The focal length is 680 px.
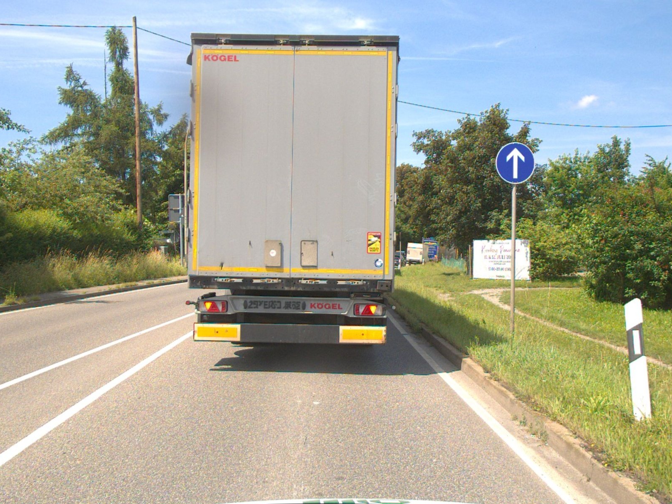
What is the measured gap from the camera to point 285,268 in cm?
821

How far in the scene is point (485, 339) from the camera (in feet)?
32.6

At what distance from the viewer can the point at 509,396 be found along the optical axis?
6830mm

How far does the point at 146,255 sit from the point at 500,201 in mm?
18211

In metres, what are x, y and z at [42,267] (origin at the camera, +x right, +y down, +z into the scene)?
(-8.83, 0.45, 20.20)

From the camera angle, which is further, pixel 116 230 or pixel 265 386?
pixel 116 230

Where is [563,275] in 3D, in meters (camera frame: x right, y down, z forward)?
(10.36, 1.00, 31.10)

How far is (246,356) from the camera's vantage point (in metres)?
9.49

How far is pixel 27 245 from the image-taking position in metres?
20.8

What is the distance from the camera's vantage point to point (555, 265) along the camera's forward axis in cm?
2984

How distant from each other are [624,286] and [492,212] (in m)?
14.6

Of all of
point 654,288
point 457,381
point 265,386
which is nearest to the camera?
point 265,386

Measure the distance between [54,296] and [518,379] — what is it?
1498 cm

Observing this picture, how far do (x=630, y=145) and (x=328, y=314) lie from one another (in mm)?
42631

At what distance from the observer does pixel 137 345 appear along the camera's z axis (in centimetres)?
1049

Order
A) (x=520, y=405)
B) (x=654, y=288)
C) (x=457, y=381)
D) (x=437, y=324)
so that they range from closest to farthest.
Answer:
(x=520, y=405) < (x=457, y=381) < (x=437, y=324) < (x=654, y=288)

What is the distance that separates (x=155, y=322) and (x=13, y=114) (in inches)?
272

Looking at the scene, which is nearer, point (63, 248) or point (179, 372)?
point (179, 372)

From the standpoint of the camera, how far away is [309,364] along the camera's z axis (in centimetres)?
899

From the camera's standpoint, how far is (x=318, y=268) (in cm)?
822

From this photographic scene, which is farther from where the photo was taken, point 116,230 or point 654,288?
point 116,230

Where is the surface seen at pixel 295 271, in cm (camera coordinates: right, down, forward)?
(-49, 23, 822)

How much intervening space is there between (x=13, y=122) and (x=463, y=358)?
1322cm
